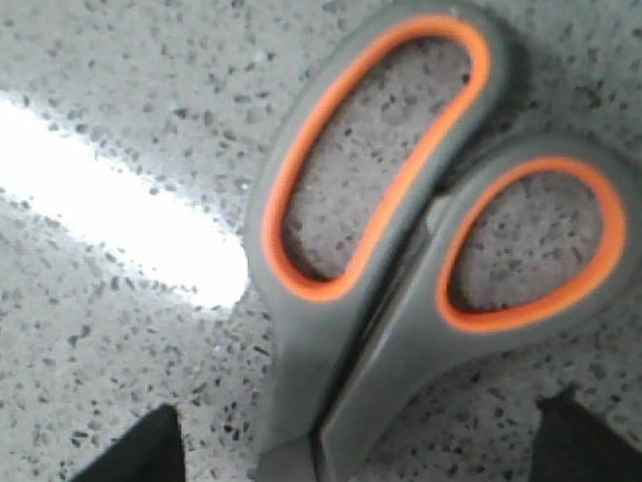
Tell me the distance between the camera and the spot at pixel 357,417. Give it in centimetres. 15.1 cm
What is the distance between the camera and the spot at pixel 392,25? Give it in centimetres. 13.9 cm
Give me the depth of the spot at pixel 9,69. Give it in centimetres. 15.8 cm
Along the viewing direction, how far away is the spot at pixel 313,340? Give it in centimetres. 14.9 cm
distance from camera to the spot at pixel 95,35? Give it in centimetres. 15.6 cm
In this picture, how far from the camera is the spot at pixel 71,351? Give it in centimetres. 16.3 cm
What depth does the camera see the spot at pixel 343,91 at? Give it in centimetres. 14.3 cm
